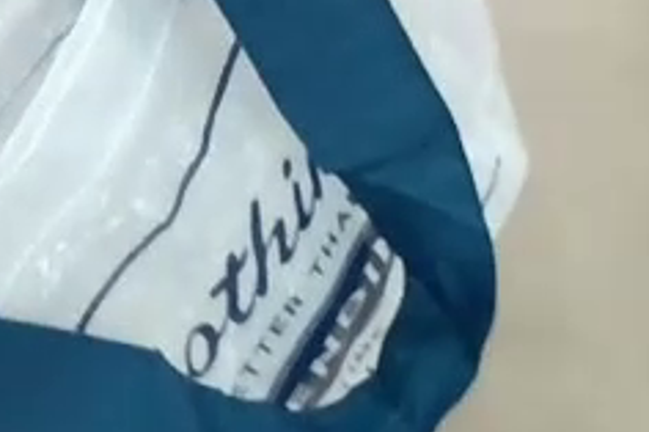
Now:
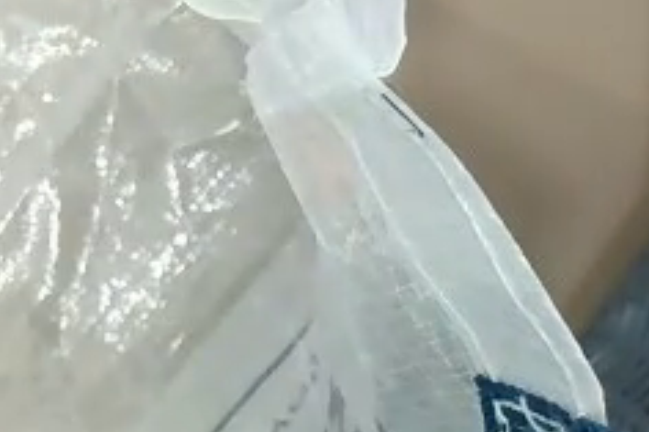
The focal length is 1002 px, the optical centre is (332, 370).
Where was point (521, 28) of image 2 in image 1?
out of view
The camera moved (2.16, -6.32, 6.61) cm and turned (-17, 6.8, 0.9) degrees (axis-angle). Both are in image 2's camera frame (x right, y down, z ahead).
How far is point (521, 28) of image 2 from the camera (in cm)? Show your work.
Match in image 1: out of view, so can't triangulate
Depth ≈ 36.8 cm
